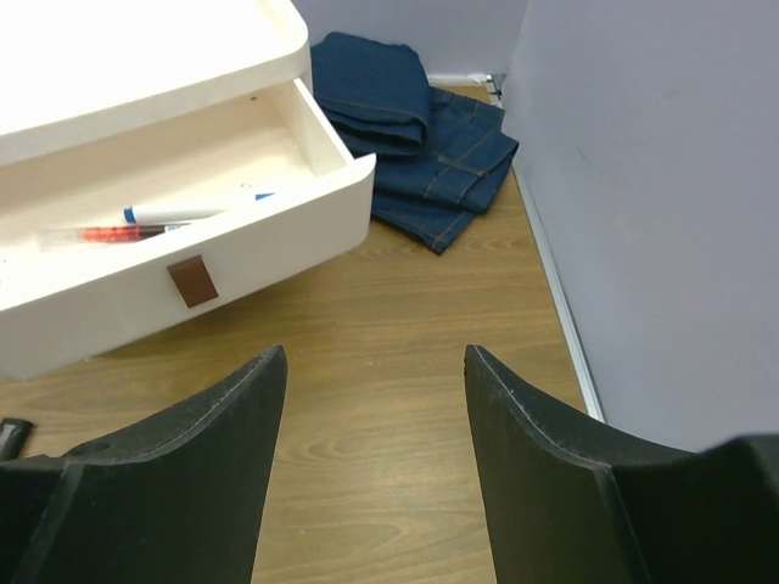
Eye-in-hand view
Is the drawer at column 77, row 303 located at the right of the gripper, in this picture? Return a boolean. false
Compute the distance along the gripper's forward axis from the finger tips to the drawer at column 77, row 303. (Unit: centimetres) 8.4 cm
